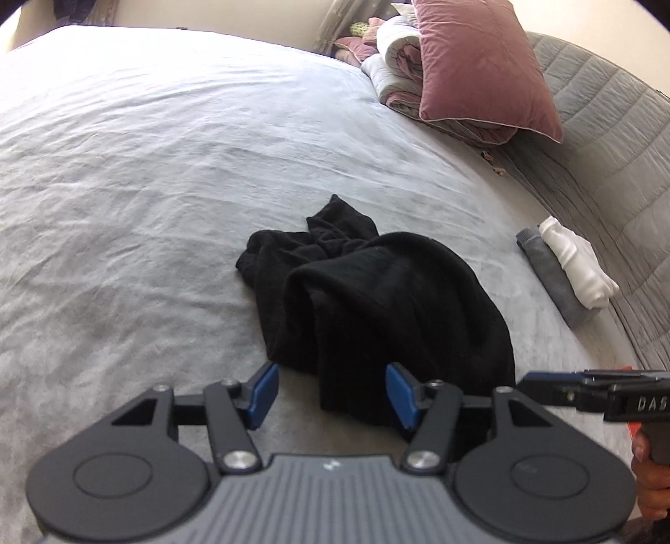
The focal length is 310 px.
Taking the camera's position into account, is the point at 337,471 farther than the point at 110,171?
No

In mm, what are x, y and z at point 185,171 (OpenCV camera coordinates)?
(-150, -126, 279)

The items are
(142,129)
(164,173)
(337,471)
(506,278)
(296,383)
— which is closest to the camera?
(337,471)

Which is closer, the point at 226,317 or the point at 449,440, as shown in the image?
the point at 449,440

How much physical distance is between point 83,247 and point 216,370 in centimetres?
14.6

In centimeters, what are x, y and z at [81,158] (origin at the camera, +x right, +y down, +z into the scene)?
(-27.0, -14.8, 23.3)

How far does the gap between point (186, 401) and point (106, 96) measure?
526 millimetres

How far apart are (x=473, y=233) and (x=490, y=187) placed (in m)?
0.29

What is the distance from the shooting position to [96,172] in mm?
231

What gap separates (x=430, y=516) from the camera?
1.74 inches

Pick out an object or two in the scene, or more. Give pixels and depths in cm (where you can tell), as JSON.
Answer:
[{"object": "grey quilted cover", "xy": [607, 126]}, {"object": "folded duvet", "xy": [398, 63], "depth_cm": 73.0}, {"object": "crumpled black garment", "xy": [377, 293], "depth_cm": 16.8}, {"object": "pale grey bed sheet", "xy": [147, 168], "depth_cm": 26.1}, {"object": "pink pillow", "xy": [482, 71], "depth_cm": 56.7}]

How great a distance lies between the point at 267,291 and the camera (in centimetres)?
21.1

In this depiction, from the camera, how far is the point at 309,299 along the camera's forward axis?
17.7cm

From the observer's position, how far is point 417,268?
19.5cm

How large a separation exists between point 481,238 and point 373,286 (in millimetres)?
352

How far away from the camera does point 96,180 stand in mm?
225

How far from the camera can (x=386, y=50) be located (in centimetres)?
71.7

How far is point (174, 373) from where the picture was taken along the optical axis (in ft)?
0.54
